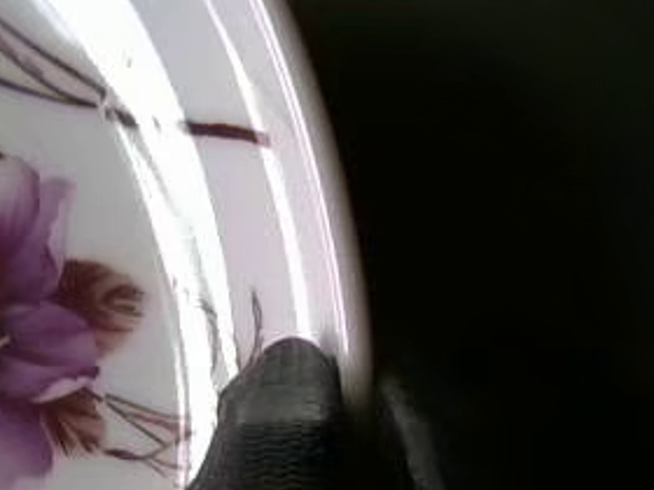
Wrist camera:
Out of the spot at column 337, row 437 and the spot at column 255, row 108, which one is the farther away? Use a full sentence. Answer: Comparing the spot at column 337, row 437 with the spot at column 255, row 108, the object at greater depth is the spot at column 255, row 108.
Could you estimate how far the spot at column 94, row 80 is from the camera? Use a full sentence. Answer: The range from the camera to the spot at column 94, row 80 is 113 mm.
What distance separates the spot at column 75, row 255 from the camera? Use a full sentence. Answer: From the lens, the spot at column 75, row 255 is about 116 mm away.
